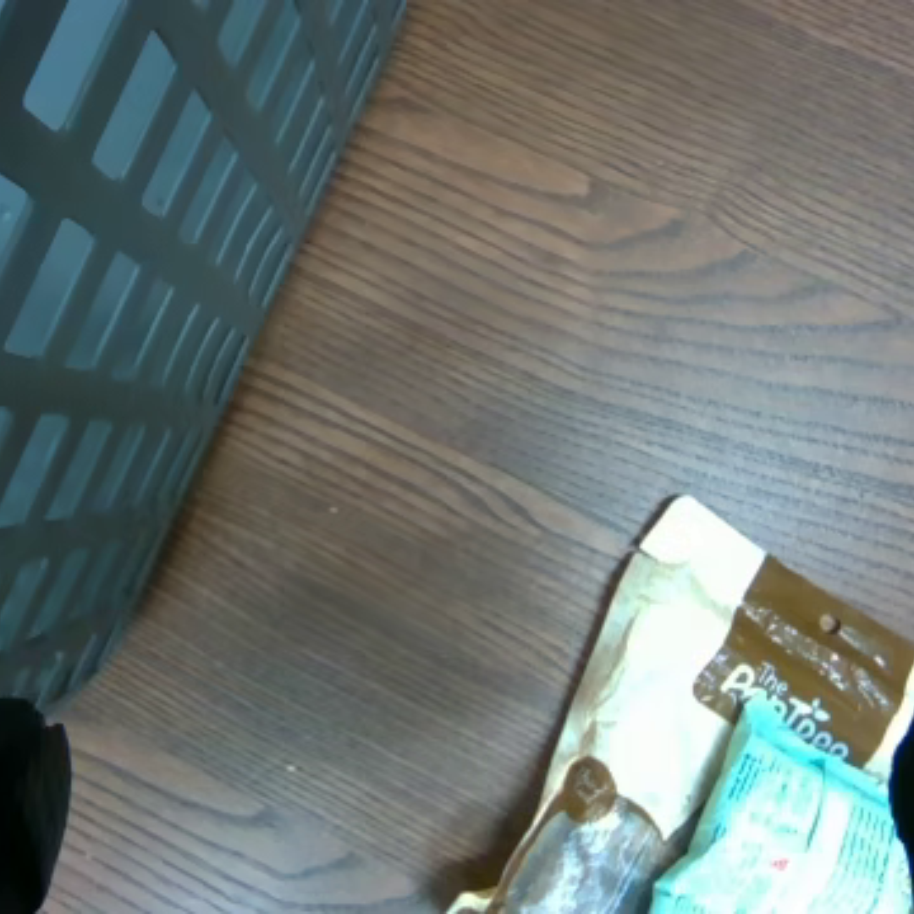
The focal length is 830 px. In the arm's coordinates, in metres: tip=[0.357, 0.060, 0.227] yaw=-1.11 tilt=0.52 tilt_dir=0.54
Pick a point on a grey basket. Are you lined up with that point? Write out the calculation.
Grey basket: at (8, 250)
Where the gripper would land: (475, 578)
Offset right in the picture ≈ -0.078 m
Offset up in the picture ≈ 0.071 m
Picture right, in the arm's axes = (cos(yaw), sin(yaw)) = (cos(-1.11), sin(-1.11)) = (0.445, -0.896)
Picture up, in the arm's axes = (-sin(yaw), cos(yaw)) = (0.896, 0.445)
Move = offset right × picture right + offset up × picture up = -0.078 × (0.445, -0.896) + 0.071 × (0.896, 0.445) = (0.029, 0.101) m
Target = tip + move = (0.357, 0.060) + (0.029, 0.101) = (0.386, 0.161) m
Length of the move = √(0.029² + 0.101²) = 0.105 m
Lined up (within 0.02 m)? 0.105 ≥ 0.02, so no
